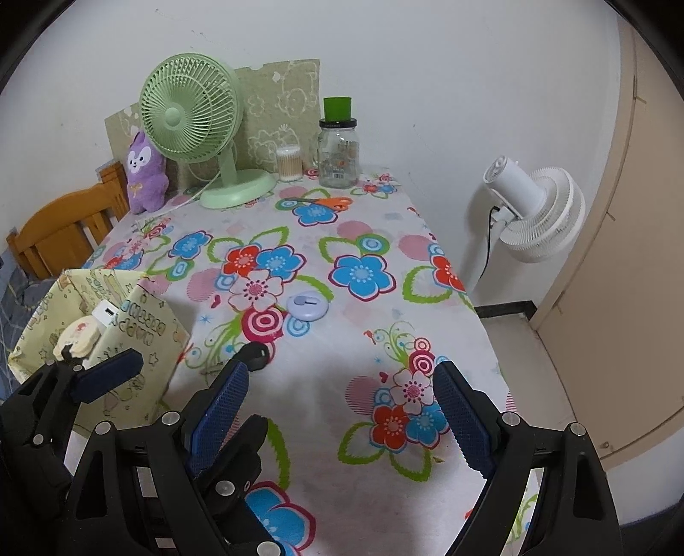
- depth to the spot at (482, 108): 0.49 meters.
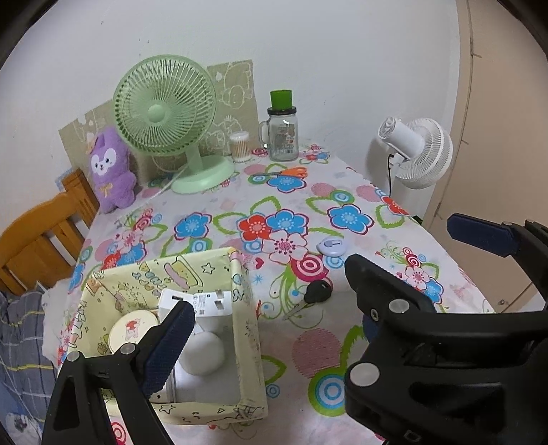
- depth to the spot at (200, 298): 0.21 meters.
